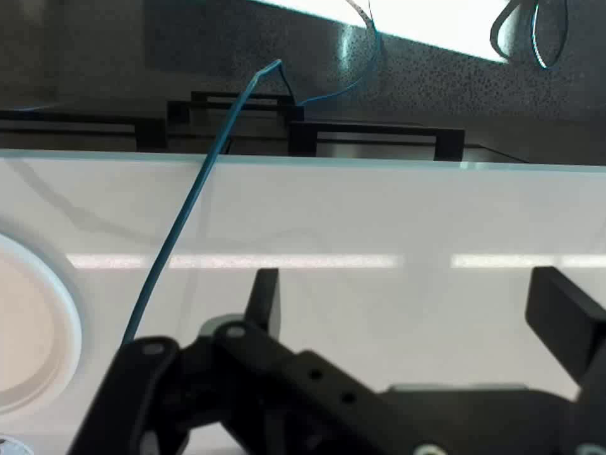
more remote of the spot at [341, 105] and the plate at [0, 309] - the spot at [341, 105]
distance camera to the spot at [437, 296] - 52 cm
proximity winner the spot at [453, 403] vs the spot at [563, 64] - the spot at [453, 403]
the spot at [563, 64]–the plate at [0, 309] distance - 140 cm
camera range to the spot at [221, 160] - 44 cm
measured depth of the spot at [206, 85] - 121 cm
the spot at [405, 347] observed depth - 54 cm
the spot at [437, 296] distance from the spot at [341, 105] - 83 cm
